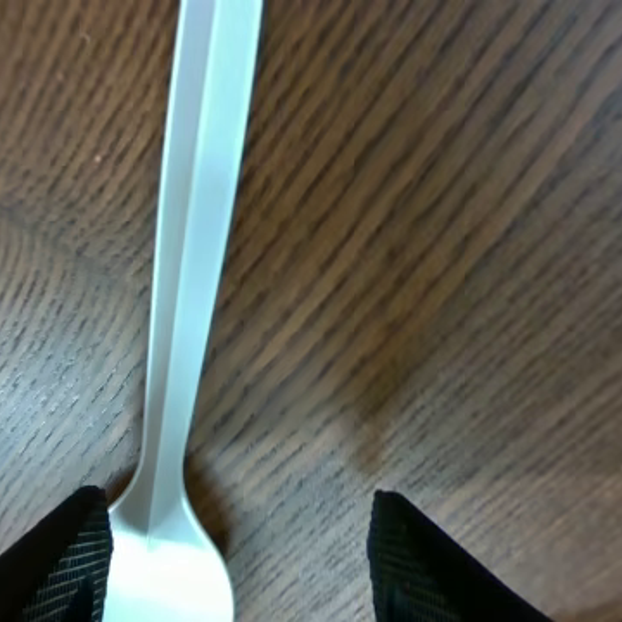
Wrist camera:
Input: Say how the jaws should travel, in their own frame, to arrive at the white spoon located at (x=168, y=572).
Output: Left by 1.5 centimetres / down by 2.8 centimetres / forward by 1.2 centimetres.
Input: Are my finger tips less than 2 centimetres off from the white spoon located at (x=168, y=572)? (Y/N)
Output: N.
